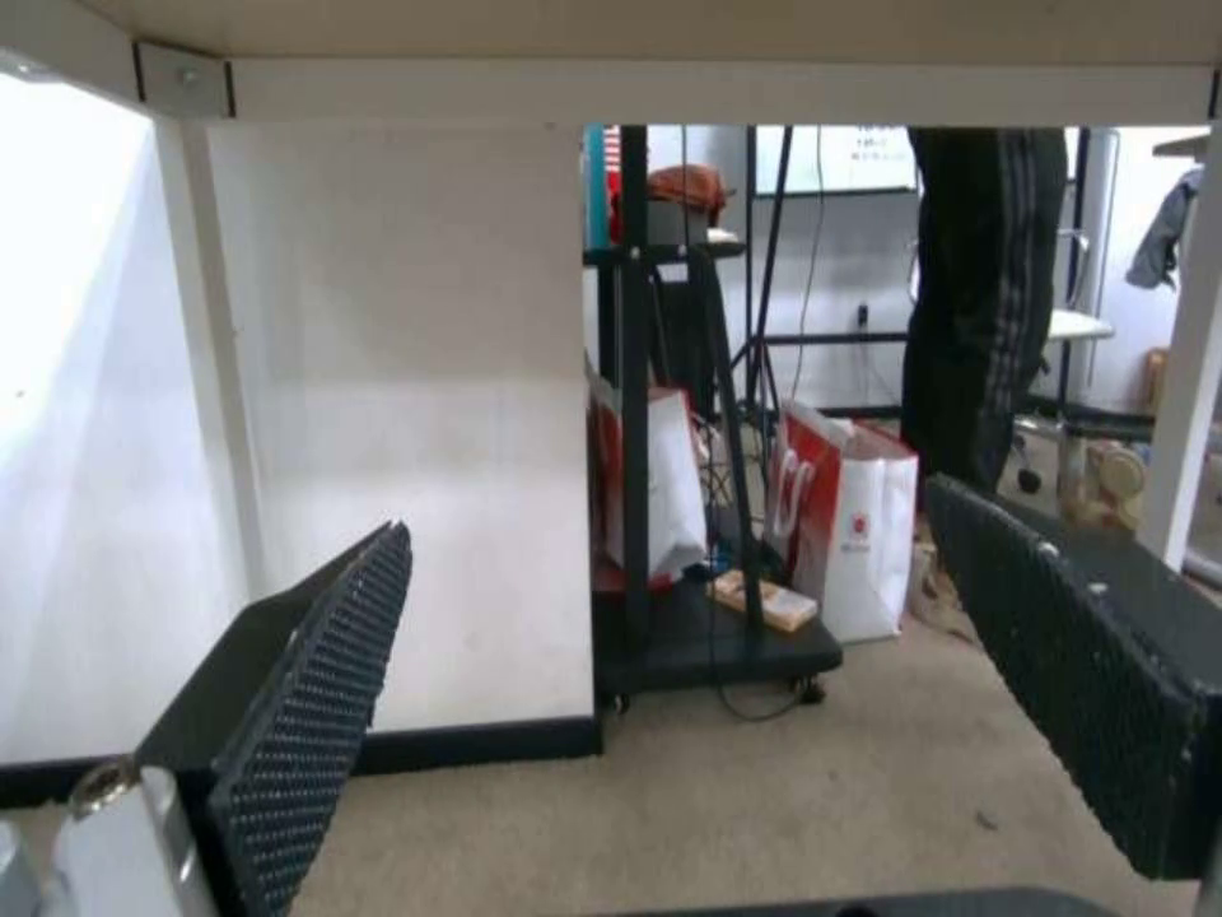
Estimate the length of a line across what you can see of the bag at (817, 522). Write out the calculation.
Actual size ~ 30.2 cm
Endpoints: (766, 518), (912, 531)
Apparent size = sqrt((912 - 766)**2 + (531 - 518)**2) = 147 px
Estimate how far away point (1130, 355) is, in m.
2.734
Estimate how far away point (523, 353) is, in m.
0.815
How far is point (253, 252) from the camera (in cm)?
75.6
